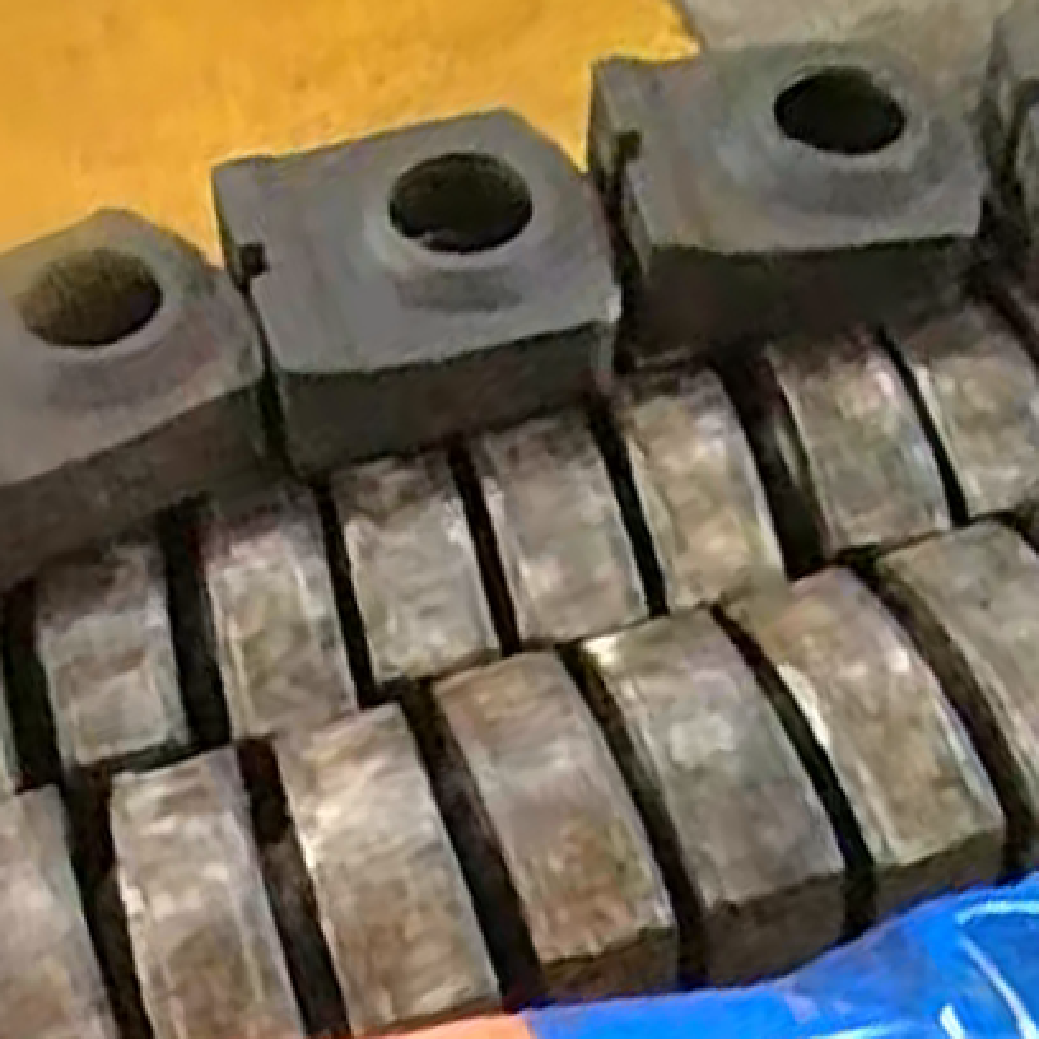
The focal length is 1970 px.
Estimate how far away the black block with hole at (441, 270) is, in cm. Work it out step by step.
Endpoints: (255, 320), (610, 240)
Real size ~ 19.1 cm
Size in pixels = sqrt((610 - 255)**2 + (320 - 240)**2) = 364 px
Distance = focal length * real size / size in pixels = 1970 * 19.1 / 364 = 103.4 cm
